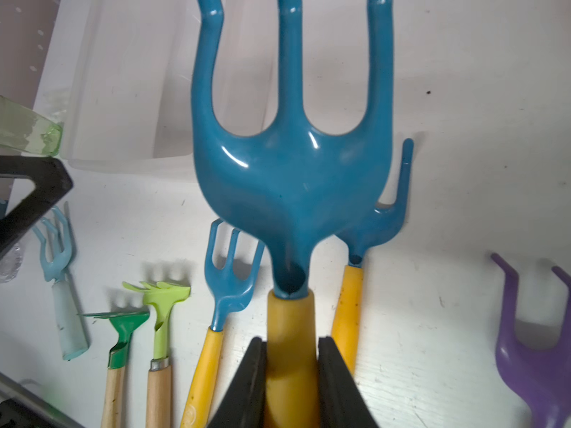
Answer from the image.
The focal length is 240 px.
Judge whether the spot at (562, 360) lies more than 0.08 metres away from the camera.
Yes
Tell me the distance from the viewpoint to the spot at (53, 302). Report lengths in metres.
0.370 metres
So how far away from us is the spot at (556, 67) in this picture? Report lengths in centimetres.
19.5 centimetres
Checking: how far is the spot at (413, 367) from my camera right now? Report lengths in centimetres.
20.0 centimetres
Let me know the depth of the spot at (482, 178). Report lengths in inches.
8.0 inches
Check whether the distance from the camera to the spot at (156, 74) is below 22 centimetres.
No
